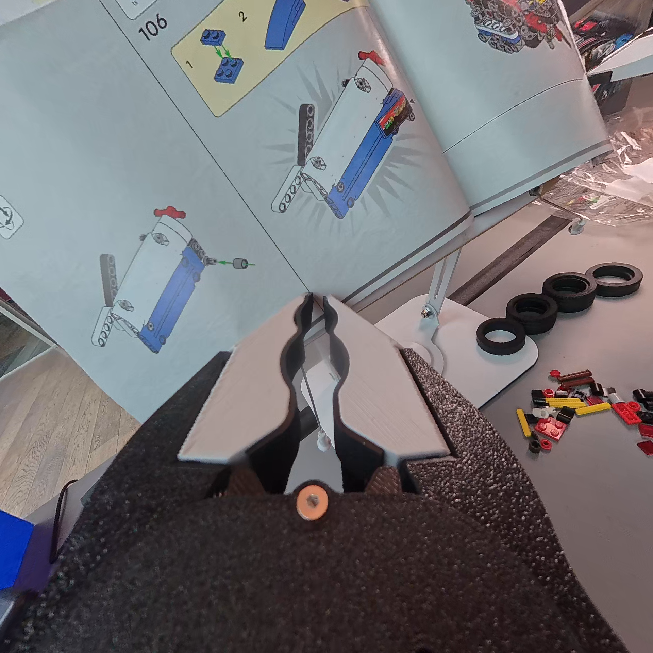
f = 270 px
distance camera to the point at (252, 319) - 149 mm
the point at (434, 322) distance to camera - 338 mm
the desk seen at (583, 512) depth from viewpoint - 182 mm
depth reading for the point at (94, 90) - 126 mm
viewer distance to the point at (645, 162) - 342 mm
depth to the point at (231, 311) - 148 mm
